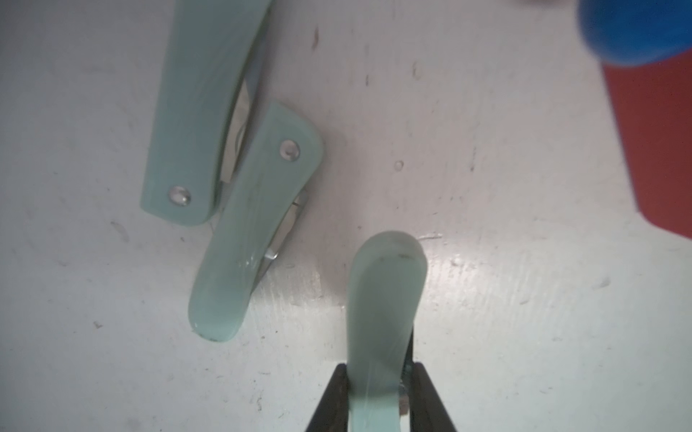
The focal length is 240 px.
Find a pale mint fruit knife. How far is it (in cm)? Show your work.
Location: (212, 66)
Endpoints: (149, 154), (307, 181)
Size in pixels = √((307 - 149)² + (181 - 154)²) = 160 px
Physical size ≈ 5.0 cm
Depth = focal length · physical size / size in pixels = 240 · 5.0 / 160 = 7.5 cm
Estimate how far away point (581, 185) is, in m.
0.099
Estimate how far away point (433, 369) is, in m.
0.131
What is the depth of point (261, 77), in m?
0.078
